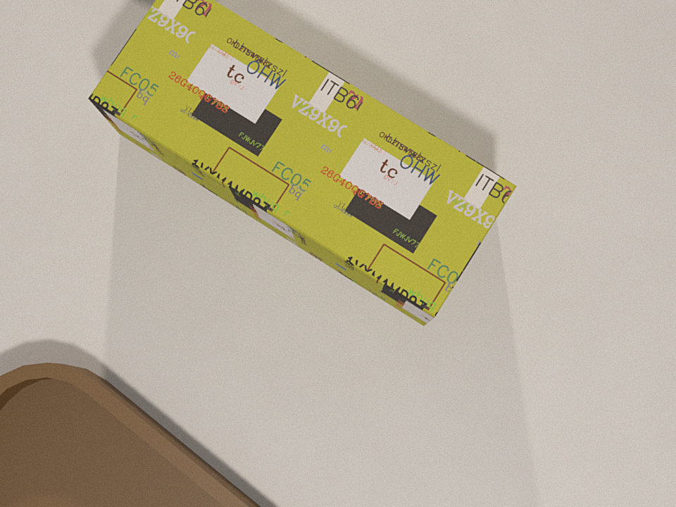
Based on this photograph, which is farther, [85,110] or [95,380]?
[85,110]

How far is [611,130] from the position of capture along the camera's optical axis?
22.04 inches

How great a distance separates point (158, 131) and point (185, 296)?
4.01 inches

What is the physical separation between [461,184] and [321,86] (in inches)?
3.24

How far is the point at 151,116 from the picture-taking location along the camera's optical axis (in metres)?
0.49

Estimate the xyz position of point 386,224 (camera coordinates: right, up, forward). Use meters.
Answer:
(0.023, 0.014, 0.482)

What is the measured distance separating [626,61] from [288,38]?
7.39 inches

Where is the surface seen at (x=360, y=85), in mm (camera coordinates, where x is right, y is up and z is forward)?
(12, 93, 564)

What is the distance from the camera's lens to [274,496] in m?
0.54

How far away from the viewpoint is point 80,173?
0.56m

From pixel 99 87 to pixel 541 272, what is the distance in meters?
0.25

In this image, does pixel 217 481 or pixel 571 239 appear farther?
pixel 571 239

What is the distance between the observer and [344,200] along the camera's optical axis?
1.586 ft

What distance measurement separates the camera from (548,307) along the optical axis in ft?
1.79

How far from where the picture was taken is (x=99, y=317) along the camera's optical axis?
54.8 cm

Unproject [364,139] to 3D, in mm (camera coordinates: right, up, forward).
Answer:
(13, 55, 487)

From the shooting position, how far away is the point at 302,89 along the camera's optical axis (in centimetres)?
49.1

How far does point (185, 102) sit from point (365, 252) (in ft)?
0.37

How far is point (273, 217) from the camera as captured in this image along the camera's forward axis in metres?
0.49
